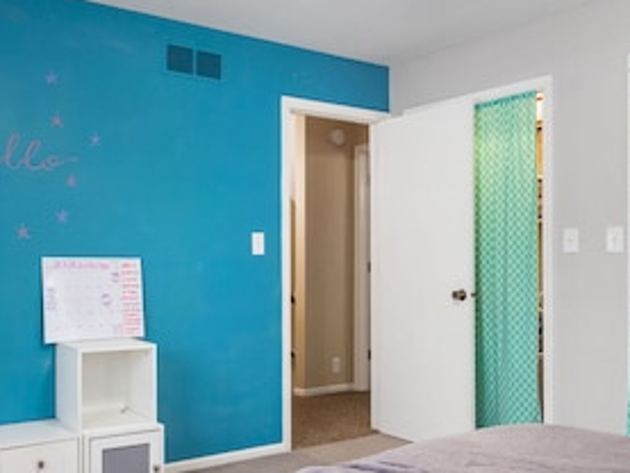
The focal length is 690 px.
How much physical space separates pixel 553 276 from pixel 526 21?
137 centimetres

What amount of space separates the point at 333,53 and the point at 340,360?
114 inches

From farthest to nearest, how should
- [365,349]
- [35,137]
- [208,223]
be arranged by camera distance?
1. [365,349]
2. [208,223]
3. [35,137]

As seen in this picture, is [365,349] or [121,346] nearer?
[121,346]

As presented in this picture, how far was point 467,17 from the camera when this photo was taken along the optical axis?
382 cm

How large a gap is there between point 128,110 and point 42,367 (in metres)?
1.36

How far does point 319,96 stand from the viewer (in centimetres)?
435

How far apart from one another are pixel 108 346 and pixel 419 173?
220cm

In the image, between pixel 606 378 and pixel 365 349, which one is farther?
pixel 365 349

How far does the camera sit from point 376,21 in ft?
12.6

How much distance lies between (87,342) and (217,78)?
161 cm

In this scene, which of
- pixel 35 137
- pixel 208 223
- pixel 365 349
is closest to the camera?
pixel 35 137

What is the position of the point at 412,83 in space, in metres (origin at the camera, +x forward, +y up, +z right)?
(4.58, 0.97, 0.60)

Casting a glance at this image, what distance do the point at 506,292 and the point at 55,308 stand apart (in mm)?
2457

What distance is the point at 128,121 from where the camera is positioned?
3516 millimetres

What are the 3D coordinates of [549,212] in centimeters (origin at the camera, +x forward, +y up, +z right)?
(380, 12, 121)

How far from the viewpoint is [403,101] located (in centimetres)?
465

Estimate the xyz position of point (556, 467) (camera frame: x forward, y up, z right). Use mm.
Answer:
(1660, -541, 554)

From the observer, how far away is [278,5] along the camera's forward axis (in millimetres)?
3547

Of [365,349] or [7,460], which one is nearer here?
[7,460]

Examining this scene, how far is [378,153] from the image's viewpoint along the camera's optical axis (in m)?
4.66

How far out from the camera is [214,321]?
3821 millimetres

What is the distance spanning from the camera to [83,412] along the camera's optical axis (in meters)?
3.19
